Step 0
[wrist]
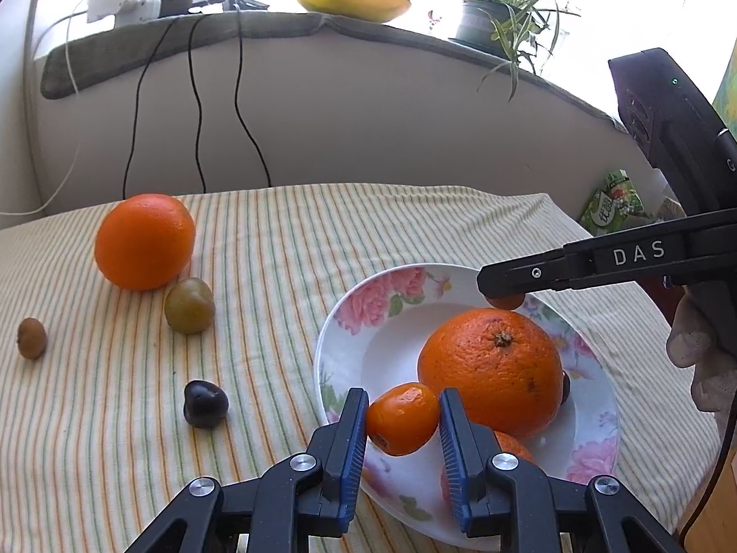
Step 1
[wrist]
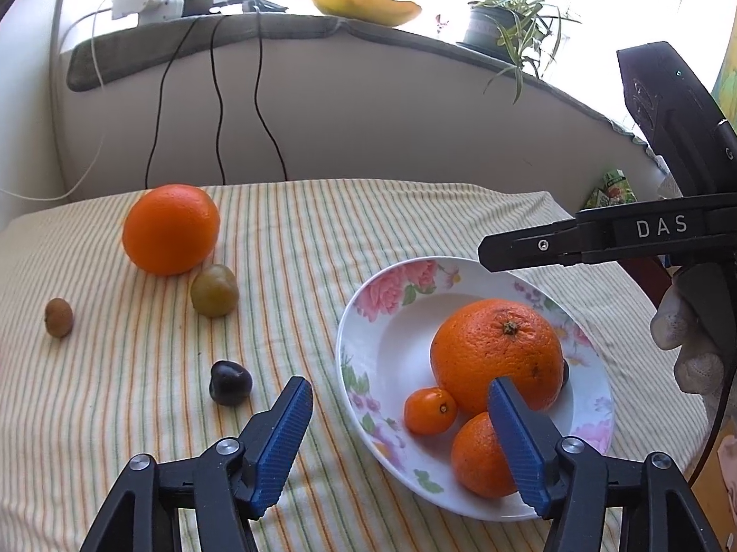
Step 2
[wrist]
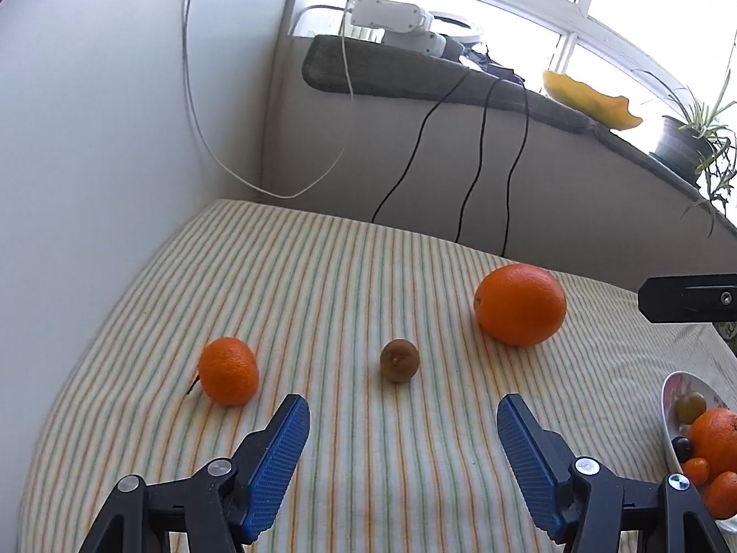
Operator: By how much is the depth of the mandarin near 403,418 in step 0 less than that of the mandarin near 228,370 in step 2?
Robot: 0.054 m
